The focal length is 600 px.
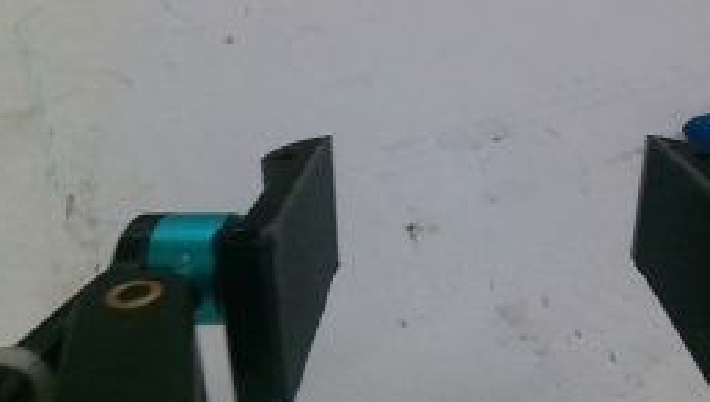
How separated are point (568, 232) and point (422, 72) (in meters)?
0.124

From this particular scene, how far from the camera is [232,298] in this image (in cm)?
8.0

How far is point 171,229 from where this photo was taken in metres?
0.087

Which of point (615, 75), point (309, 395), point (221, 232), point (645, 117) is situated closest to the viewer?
point (221, 232)

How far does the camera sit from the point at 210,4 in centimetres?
35.0

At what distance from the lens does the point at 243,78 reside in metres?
0.302

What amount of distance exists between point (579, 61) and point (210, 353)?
10.44 inches

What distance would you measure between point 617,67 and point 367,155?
0.181 metres

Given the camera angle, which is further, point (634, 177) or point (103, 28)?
point (103, 28)

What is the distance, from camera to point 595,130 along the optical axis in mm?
296

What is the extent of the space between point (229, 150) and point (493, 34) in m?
0.183

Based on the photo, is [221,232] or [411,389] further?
[411,389]

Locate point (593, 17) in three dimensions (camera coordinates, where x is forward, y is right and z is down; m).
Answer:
(0.384, 0.162, -0.125)

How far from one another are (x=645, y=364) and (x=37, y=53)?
0.301 m

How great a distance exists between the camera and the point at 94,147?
260 mm

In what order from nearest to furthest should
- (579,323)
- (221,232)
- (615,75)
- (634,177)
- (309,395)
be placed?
(221,232) → (309,395) → (579,323) → (634,177) → (615,75)

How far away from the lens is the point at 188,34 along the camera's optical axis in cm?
32.5

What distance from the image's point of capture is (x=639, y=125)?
0.994ft

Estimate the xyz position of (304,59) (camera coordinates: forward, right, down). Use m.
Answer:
(0.318, -0.026, -0.075)

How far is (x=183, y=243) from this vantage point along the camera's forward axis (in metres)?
0.085

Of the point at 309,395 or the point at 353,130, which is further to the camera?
the point at 353,130

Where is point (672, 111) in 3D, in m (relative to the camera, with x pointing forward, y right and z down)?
(0.316, 0.180, -0.051)

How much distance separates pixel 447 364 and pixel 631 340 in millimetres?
71
